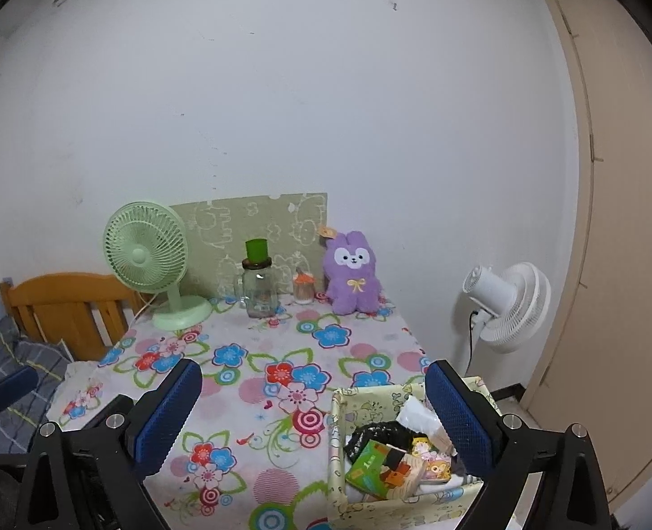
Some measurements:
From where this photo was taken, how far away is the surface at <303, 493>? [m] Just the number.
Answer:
0.24
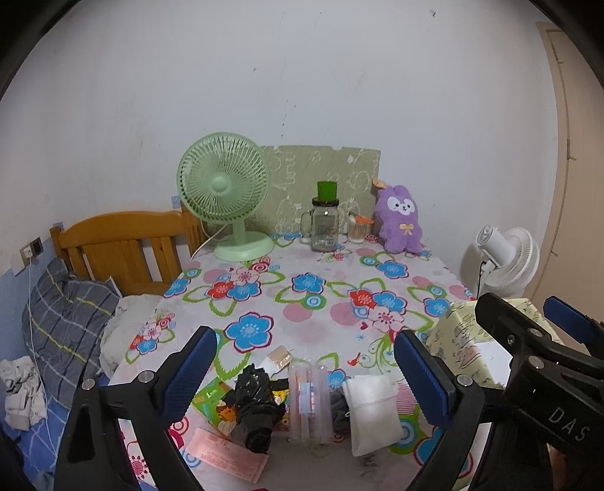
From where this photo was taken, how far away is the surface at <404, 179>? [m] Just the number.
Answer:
0.68
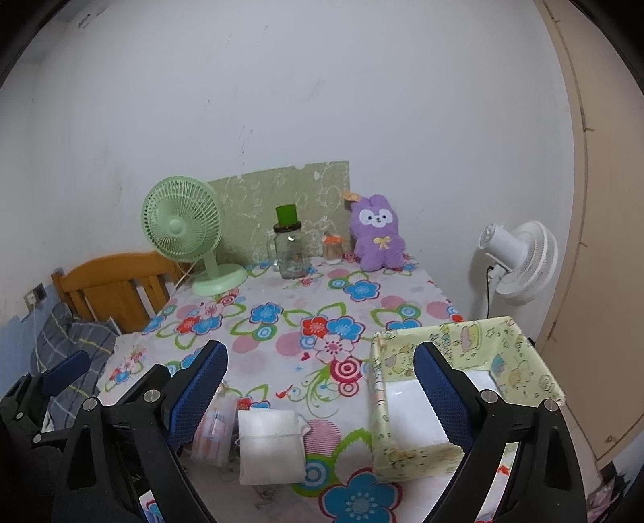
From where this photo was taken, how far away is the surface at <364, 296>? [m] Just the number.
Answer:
0.53
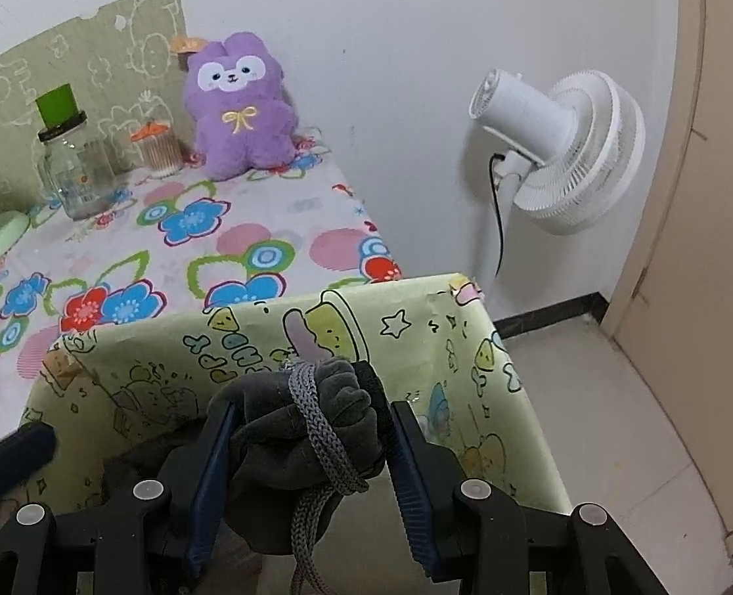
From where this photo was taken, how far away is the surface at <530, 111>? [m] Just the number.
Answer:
0.51
